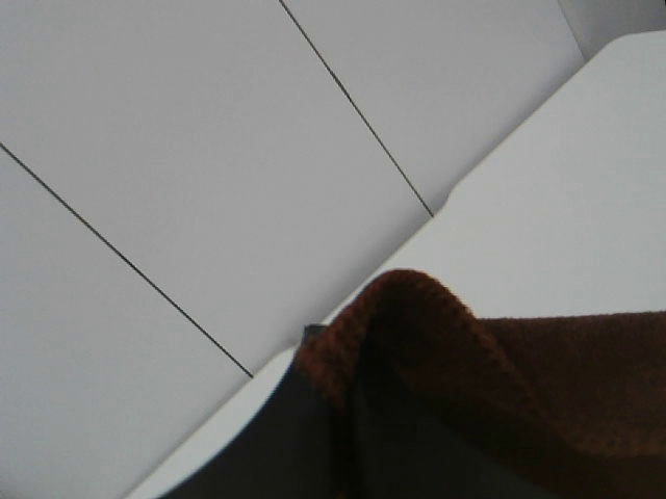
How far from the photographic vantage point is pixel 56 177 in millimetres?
662

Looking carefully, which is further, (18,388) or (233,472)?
(18,388)

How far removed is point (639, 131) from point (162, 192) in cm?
64.0

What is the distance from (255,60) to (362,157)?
21.6 cm

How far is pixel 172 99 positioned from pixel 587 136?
0.58 m

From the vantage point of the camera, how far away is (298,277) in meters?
0.82

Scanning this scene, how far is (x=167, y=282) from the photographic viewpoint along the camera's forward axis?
0.75 meters

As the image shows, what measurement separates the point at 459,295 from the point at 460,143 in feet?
1.01

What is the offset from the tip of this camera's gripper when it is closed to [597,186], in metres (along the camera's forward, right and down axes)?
(0.529, 0.335, -0.082)

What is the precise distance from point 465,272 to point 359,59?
347mm

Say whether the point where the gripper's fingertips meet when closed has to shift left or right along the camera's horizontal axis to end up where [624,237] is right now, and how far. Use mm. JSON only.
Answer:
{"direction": "right", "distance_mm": 320}

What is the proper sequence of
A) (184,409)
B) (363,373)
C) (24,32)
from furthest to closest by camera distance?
(184,409)
(24,32)
(363,373)

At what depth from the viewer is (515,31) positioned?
852 millimetres

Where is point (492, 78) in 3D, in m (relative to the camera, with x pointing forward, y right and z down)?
(0.856, 0.268, -0.246)

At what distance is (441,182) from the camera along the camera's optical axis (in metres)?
0.87

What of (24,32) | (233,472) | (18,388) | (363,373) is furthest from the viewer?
(18,388)

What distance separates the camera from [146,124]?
0.68 meters

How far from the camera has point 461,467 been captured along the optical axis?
0.212ft

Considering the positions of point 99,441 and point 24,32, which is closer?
point 24,32

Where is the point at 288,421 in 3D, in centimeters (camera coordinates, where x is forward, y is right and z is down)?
(7.8, -0.6, 2.9)

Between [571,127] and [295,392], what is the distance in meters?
0.81

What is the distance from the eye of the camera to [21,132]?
63.5cm

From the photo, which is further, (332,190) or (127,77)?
(332,190)

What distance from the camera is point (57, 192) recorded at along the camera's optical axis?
2.191ft

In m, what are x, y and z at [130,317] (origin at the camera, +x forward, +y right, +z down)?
(0.748, -0.290, 0.132)

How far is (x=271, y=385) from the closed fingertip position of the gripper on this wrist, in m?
0.71

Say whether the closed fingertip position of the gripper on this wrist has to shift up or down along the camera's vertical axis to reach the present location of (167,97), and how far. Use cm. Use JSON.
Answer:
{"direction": "up", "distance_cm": 20.3}
